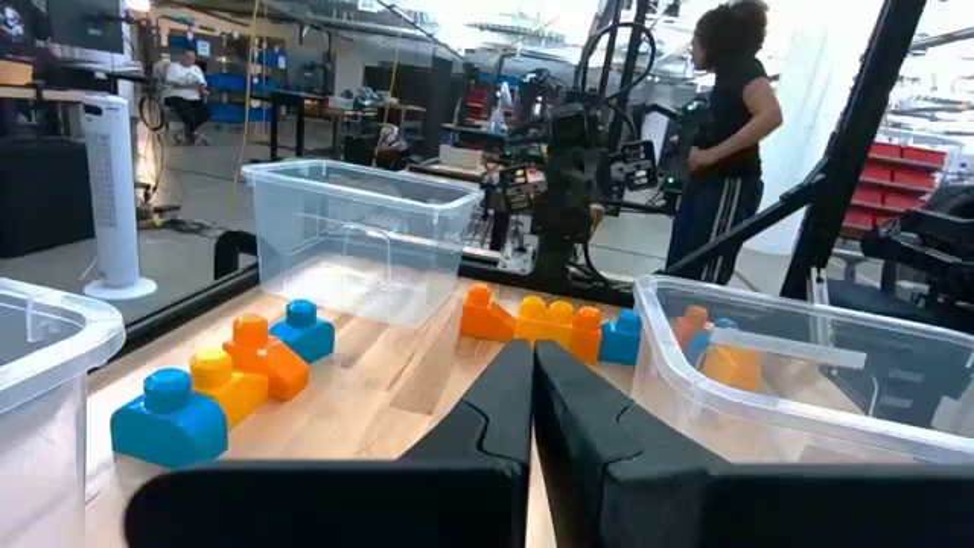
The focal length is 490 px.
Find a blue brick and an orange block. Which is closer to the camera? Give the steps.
Blue brick: at (620, 334), depth ≈ 55.2 cm
Orange block: at (262, 355), depth ≈ 38.8 cm
Comparison: 38.8 < 55.2
Answer: orange block
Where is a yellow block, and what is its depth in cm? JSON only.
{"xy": [238, 388], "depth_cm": 36.0}
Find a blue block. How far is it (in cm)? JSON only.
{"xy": [171, 431], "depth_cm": 30.5}
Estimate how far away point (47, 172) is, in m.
2.720
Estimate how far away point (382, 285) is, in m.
0.545
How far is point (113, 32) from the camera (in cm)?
313.5
